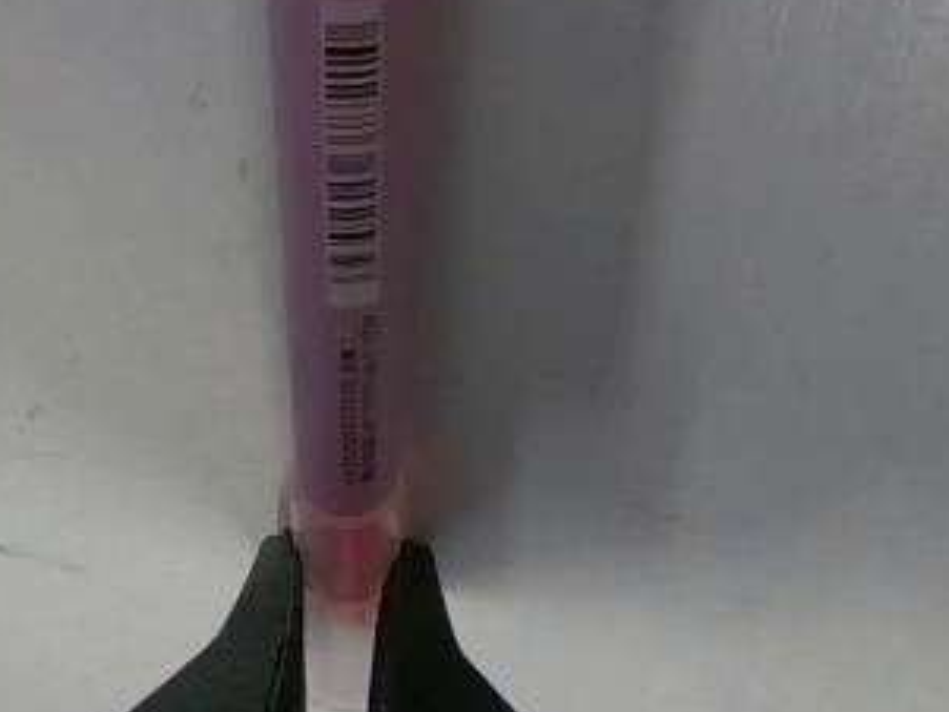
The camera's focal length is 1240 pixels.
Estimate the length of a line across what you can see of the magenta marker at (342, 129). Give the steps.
Actual size ~ 1.1 cm
Endpoints: (279, 129), (417, 129)
Size in pixels = 417 - 279 = 138 px
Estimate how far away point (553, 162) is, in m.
0.102
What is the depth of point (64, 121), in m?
0.110
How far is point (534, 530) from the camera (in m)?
0.138
